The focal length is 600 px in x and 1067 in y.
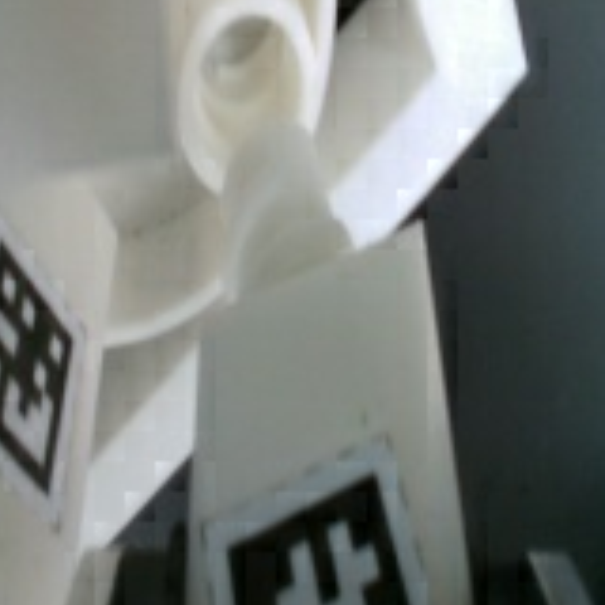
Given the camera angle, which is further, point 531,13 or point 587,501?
point 587,501

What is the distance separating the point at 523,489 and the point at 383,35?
203mm

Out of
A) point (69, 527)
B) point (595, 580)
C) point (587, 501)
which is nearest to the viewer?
point (69, 527)

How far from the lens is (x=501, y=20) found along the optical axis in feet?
0.500

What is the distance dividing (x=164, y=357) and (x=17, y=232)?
0.056 meters

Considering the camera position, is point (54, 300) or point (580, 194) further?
point (580, 194)

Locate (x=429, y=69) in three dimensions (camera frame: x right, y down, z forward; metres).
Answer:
(0.033, -0.034, 0.154)

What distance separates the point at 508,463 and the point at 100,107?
0.275 m

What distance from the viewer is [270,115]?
6.17 inches

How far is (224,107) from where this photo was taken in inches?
6.20

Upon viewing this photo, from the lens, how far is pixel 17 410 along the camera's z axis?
0.117 m

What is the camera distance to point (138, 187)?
0.550ft

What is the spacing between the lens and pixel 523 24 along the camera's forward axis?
0.194m

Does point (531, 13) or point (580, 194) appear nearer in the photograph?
point (531, 13)

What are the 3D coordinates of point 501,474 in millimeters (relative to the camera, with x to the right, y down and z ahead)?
(99, 48, 306)

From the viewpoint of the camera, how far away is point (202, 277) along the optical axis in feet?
0.539

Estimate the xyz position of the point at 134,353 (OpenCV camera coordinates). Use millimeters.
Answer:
(-52, 9, 182)

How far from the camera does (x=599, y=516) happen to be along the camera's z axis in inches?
14.04

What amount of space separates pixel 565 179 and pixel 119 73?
205mm

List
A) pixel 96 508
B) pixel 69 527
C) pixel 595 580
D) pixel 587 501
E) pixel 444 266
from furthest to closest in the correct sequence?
pixel 595 580, pixel 587 501, pixel 444 266, pixel 96 508, pixel 69 527

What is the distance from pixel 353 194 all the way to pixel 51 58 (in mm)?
108

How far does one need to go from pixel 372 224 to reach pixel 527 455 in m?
0.175

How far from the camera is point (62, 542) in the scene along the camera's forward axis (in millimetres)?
121
